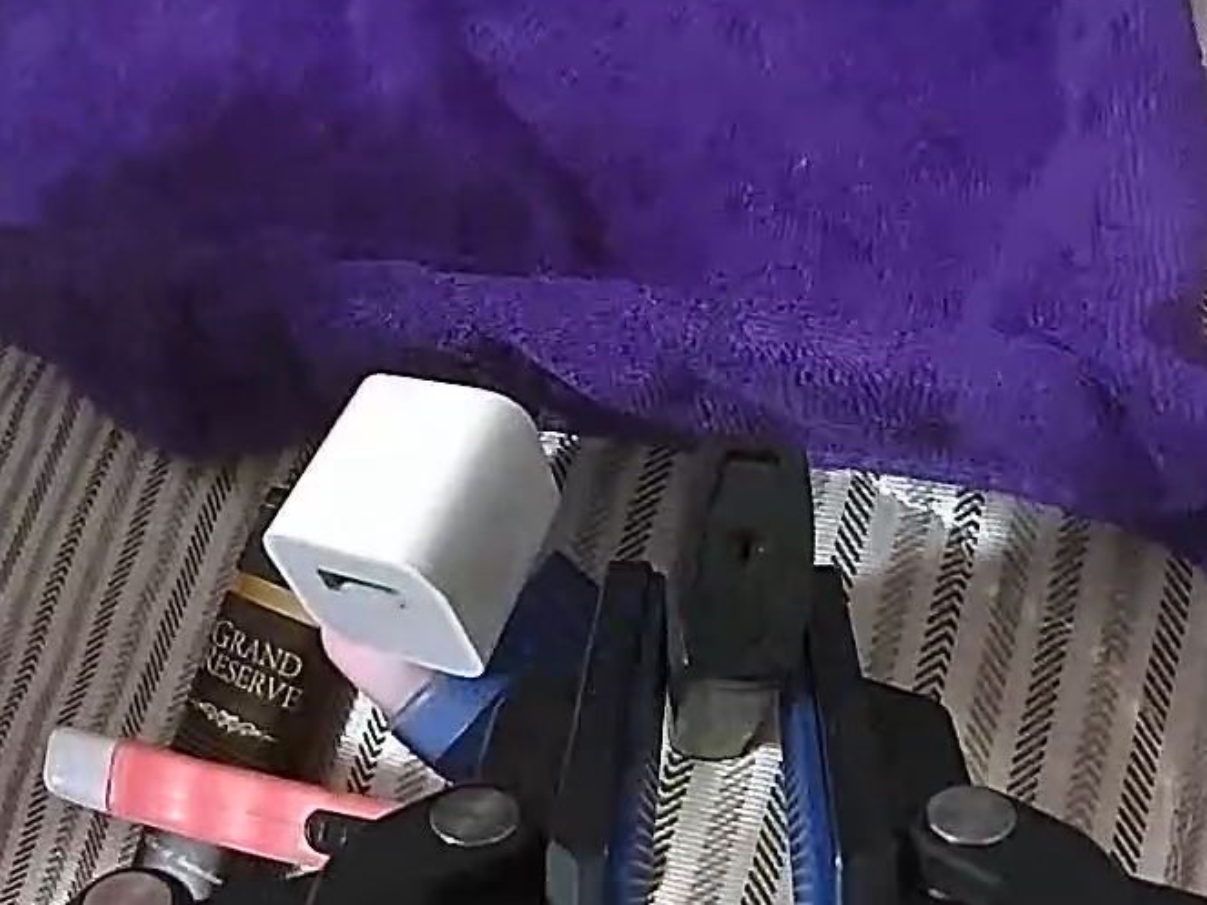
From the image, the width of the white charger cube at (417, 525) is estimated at 3.1 centimeters.
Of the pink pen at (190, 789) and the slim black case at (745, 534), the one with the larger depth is the pink pen.
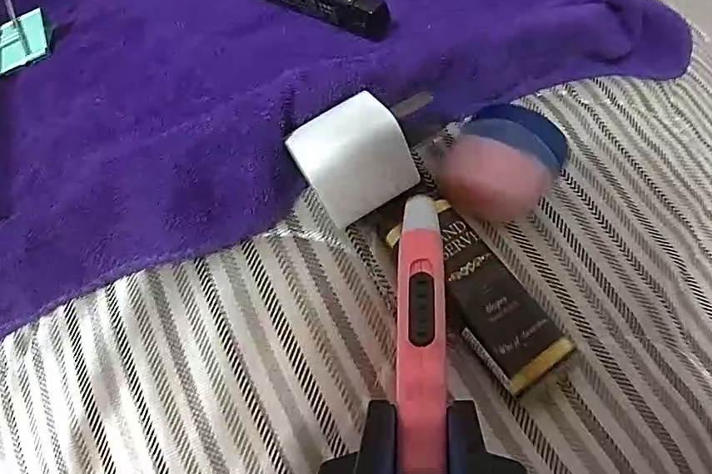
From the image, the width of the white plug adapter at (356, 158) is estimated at 2.9 centimeters.
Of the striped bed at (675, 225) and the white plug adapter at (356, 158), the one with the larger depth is the striped bed.
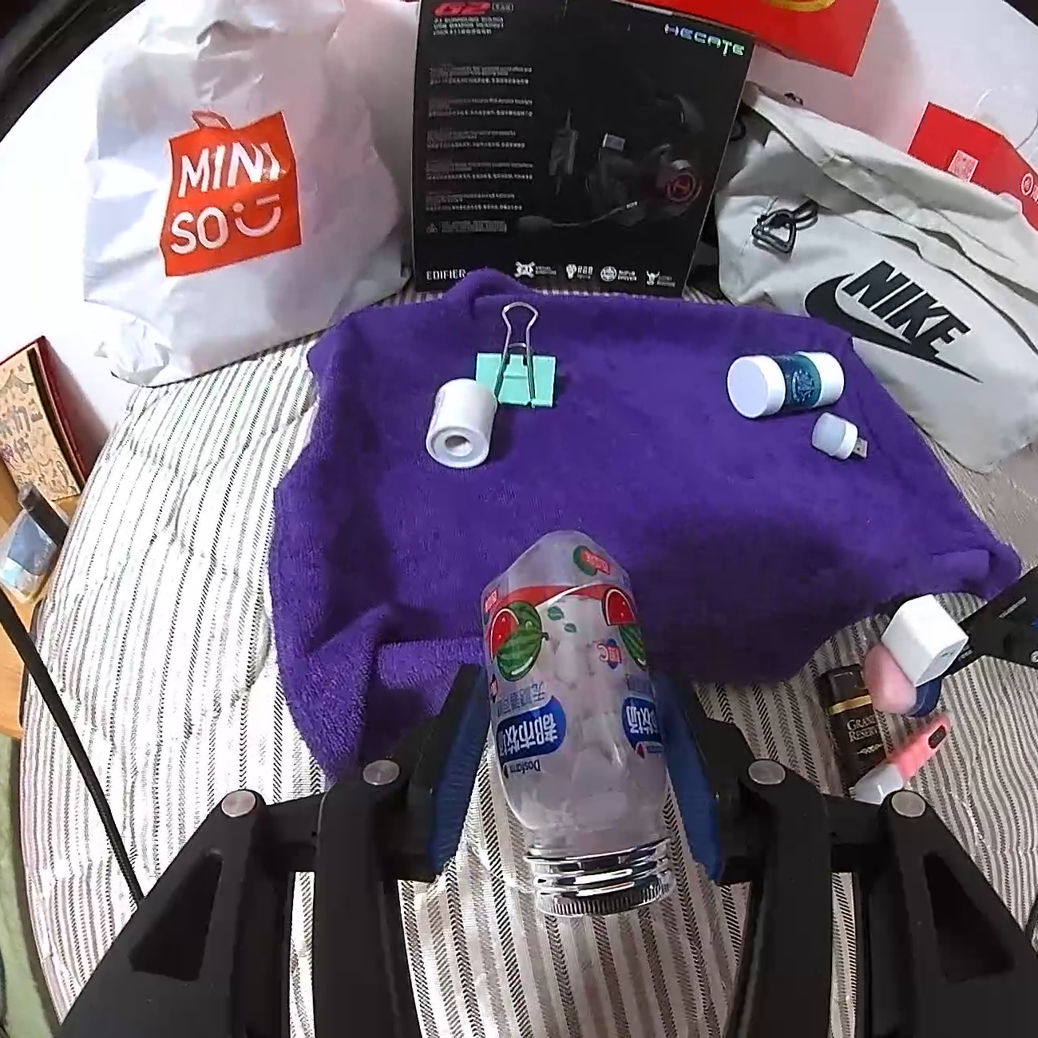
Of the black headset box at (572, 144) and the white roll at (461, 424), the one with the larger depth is the black headset box.
